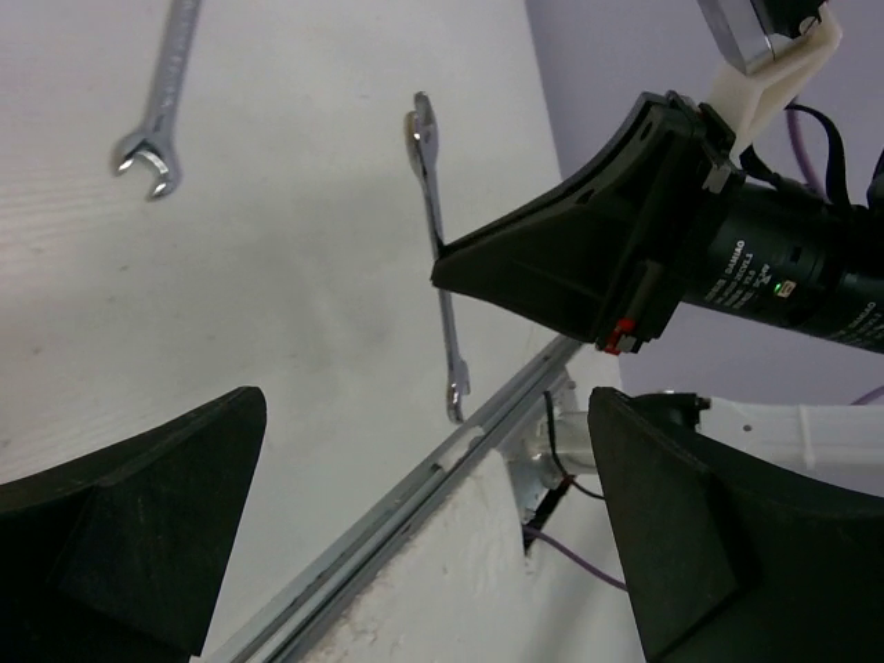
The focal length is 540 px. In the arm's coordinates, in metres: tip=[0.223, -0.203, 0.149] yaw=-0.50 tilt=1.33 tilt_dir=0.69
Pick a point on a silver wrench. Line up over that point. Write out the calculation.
Silver wrench: at (148, 144)
Where the gripper would land: (130, 425)
Error right in the image ≈ -0.011 m (measured in the arm's xy plane; from this camera angle, the point appears right of the landing spot)
Error up in the image ≈ 0.132 m
Image right, in the arm's axes = (cos(yaw), sin(yaw)) = (cos(-0.50), sin(-0.50)) = (0.878, -0.479)
Image up, in the arm's axes = (-sin(yaw), cos(yaw)) = (0.479, 0.878)
Move = error right * image right + error up * image up = -0.011 * (0.878, -0.479) + 0.132 * (0.479, 0.878) = (0.054, 0.121) m
New position = tip + move = (0.223, -0.203) + (0.054, 0.121) = (0.277, -0.082) m
Distance to move = sqrt(0.054^2 + 0.121^2) = 0.133 m
Lined up before the move (within 0.02 m)? 0.133 >= 0.02, so no
